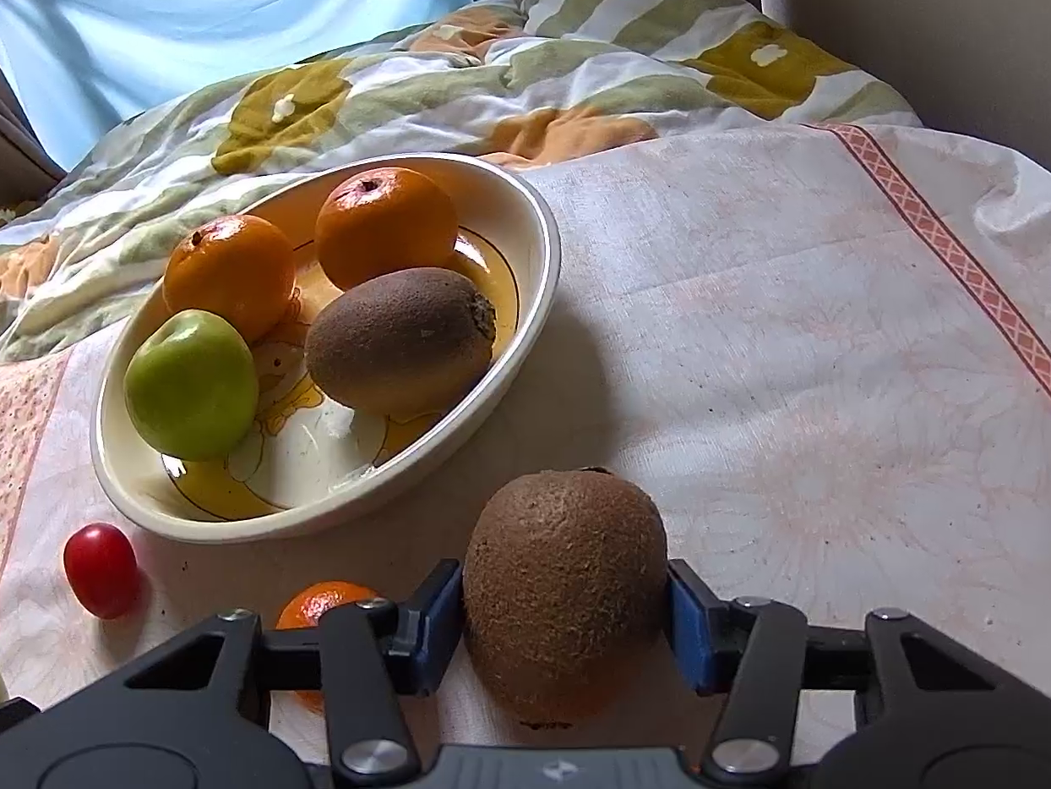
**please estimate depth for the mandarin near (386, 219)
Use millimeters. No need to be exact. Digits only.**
224

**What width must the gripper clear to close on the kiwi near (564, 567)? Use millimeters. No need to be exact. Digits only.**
40

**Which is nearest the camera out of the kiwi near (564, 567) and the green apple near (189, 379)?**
kiwi

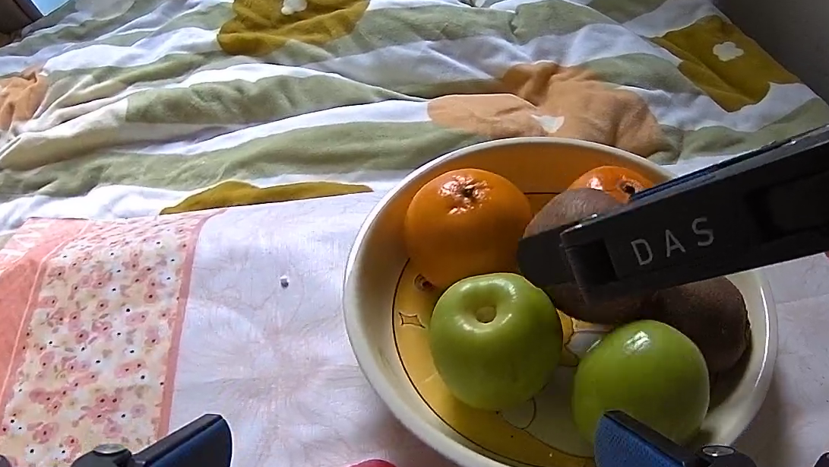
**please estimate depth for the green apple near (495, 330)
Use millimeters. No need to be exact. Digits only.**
210

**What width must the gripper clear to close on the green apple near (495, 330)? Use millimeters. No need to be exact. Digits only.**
52

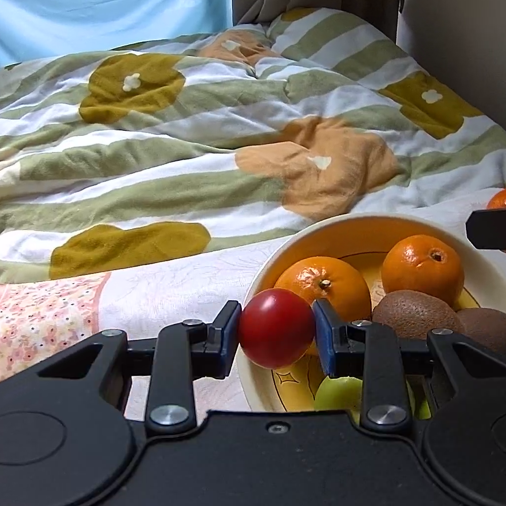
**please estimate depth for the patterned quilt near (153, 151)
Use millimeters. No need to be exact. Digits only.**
651

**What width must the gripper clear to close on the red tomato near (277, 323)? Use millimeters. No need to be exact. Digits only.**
29

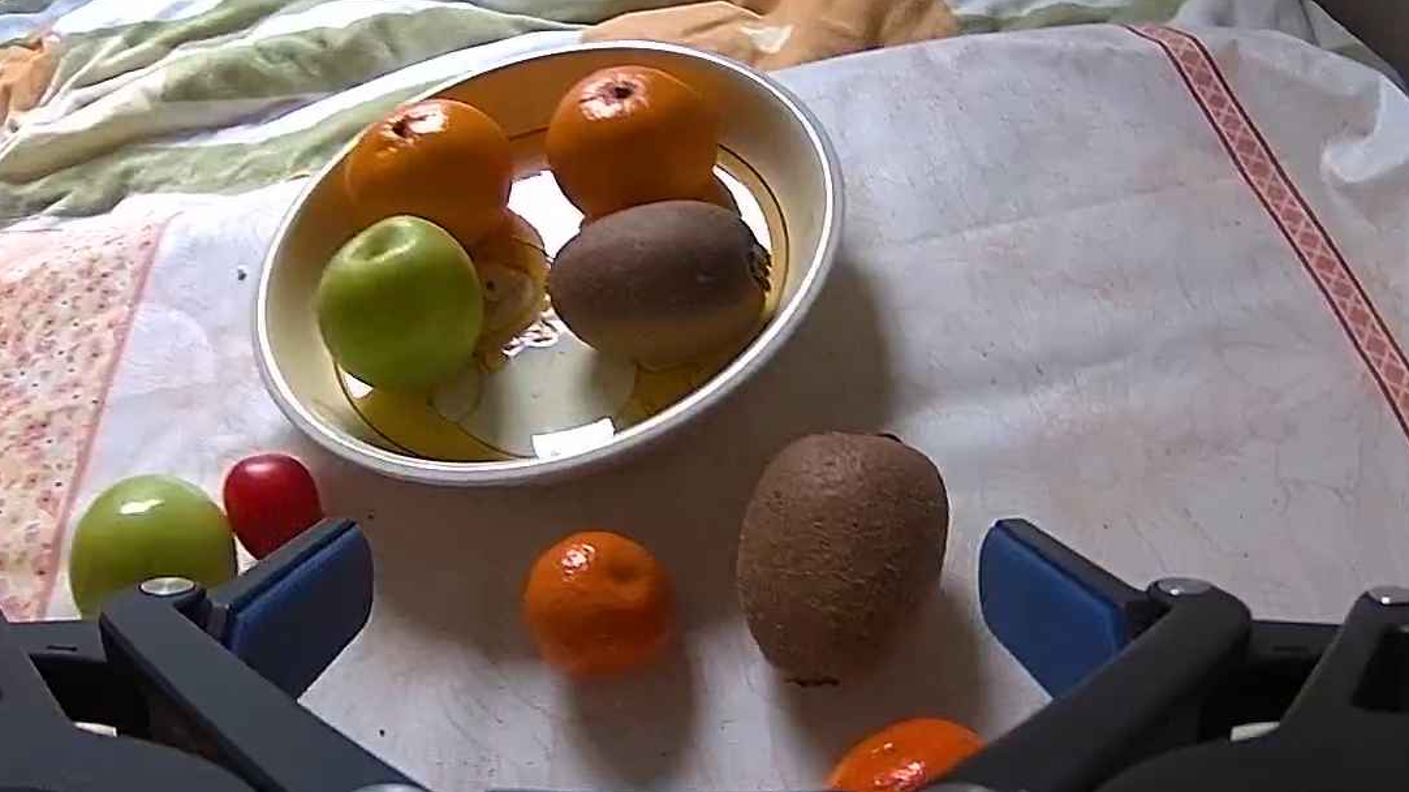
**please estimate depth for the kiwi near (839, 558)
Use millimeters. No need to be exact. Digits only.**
214

